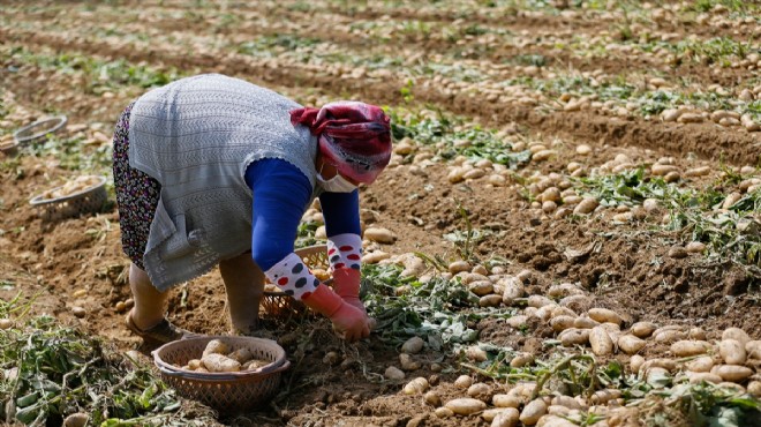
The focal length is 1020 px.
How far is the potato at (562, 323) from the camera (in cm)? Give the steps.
Endpoints: (551, 327), (574, 317)
Real span ≈ 8.3 cm
Span in the image = sqrt((574 - 551)^2 + (327 - 317)^2) = 25 px
Distance from the camera = focal length * real span / span in the image = 1020 * 8.3 / 25 = 338.6 cm
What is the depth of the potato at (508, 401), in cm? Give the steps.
Endpoints: (491, 401), (521, 401)
Real span ≈ 8.6 cm
Span in the image = 521 - 491 = 30 px
Distance from the camera = focal length * real span / span in the image = 1020 * 8.6 / 30 = 292.4 cm
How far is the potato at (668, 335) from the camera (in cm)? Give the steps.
Endpoints: (653, 336), (686, 333)
Real span ≈ 10.3 cm
Span in the image = sqrt((686 - 653)^2 + (336 - 333)^2) = 33 px
Distance from the camera = focal length * real span / span in the image = 1020 * 10.3 / 33 = 318.4 cm
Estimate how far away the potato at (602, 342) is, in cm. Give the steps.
Endpoints: (601, 326), (601, 356)
Real span ≈ 9.4 cm
Span in the image = 356 - 326 = 30 px
Distance from the camera = focal length * real span / span in the image = 1020 * 9.4 / 30 = 319.6 cm
